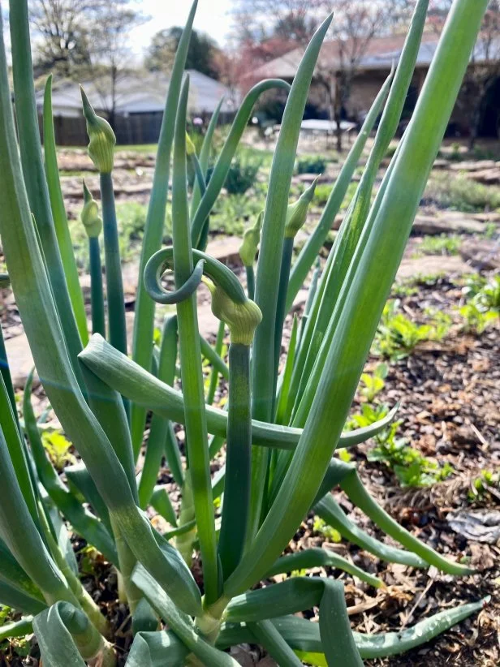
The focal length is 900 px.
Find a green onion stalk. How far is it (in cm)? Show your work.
Location: (109, 223)
Edge pixels: (80, 87), (129, 420)
Size in the image = sqrt((129 - 80)^2 + (420 - 87)^2) = 337 px
Actual size ≈ 25.8 cm
Depth = focal length * actual size / size in the image = 900 * 25.8 / 337 = 68.9 cm
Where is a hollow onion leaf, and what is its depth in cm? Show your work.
Location: (192, 360)
Edge pixels: (184, 80), (213, 600)
Size in the image = sqrt((213 - 184)^2 + (600 - 80)^2) = 521 px
Actual size ≈ 33.9 cm
Depth = focal length * actual size / size in the image = 900 * 33.9 / 521 = 58.6 cm
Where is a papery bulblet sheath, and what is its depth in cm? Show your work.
Location: (99, 138)
Edge pixels: (80, 86), (109, 173)
Size in the image = sqrt((109 - 80)^2 + (173 - 86)^2) = 92 px
Actual size ≈ 6.4 cm
Depth = focal length * actual size / size in the image = 900 * 6.4 / 92 = 62.6 cm
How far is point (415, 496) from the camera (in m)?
1.01
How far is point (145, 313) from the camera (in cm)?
71.6
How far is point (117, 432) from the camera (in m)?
0.62
